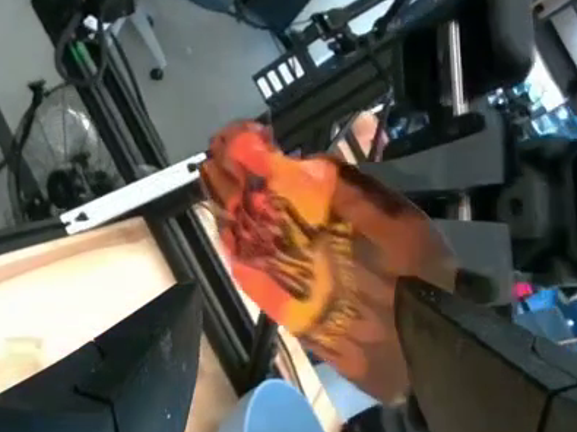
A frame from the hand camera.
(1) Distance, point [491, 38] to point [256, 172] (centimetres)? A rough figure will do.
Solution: 12 cm or so.
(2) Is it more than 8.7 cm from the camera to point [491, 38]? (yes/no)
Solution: Yes
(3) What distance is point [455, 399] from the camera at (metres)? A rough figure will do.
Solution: The camera is 0.08 m from point [455, 399].
